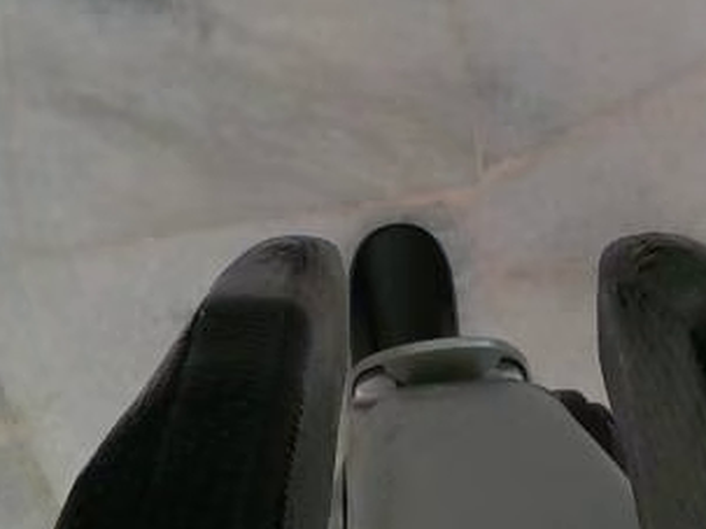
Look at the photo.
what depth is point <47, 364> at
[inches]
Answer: Around 25.8 inches
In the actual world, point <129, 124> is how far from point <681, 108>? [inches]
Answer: Around 14.9 inches
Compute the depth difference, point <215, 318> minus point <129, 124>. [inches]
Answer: Around -22.3 inches
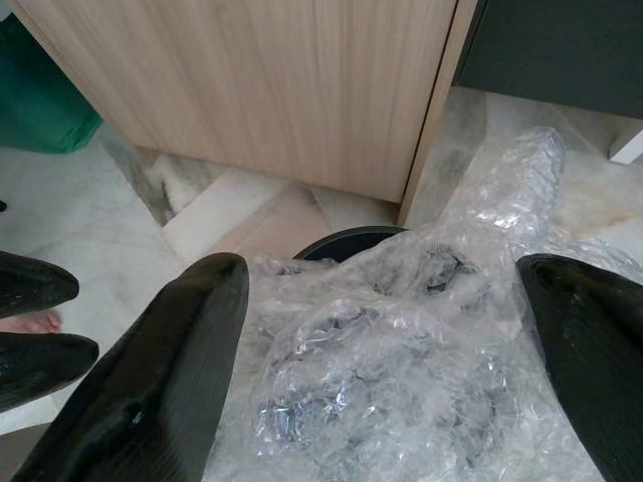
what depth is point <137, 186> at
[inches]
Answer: Around 33.9 inches
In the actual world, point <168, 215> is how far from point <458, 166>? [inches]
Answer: Around 23.6 inches
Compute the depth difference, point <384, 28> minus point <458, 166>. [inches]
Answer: Around -17.3 inches
